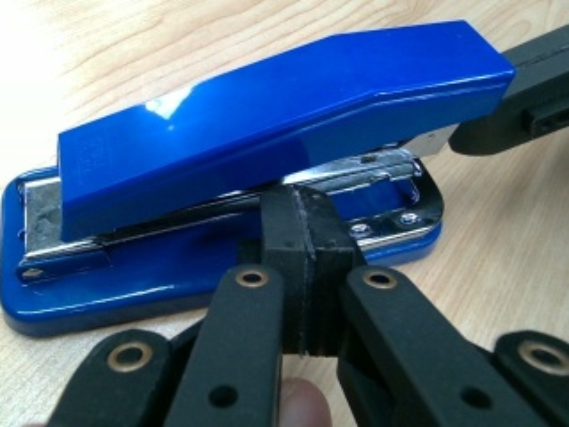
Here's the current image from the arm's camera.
closer to viewer the spot at pixel (527, 198) vs the spot at pixel (336, 223):
The spot at pixel (336, 223)
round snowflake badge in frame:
Nope
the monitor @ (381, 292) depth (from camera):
Monitor not visible
closest between the spot at pixel (219, 114) and the spot at pixel (125, 31):
The spot at pixel (219, 114)
